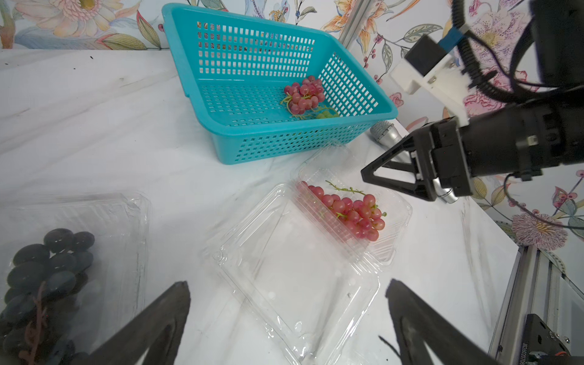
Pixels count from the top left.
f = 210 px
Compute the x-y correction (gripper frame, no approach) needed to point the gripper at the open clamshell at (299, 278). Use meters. right: 0.013 meters and down: 0.139 meters
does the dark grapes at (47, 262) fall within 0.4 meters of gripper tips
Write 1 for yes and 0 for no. 1
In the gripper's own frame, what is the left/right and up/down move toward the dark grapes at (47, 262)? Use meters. left: 0.195 meters and down: 0.043 meters
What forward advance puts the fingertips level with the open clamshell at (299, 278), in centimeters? 11.9 centimeters
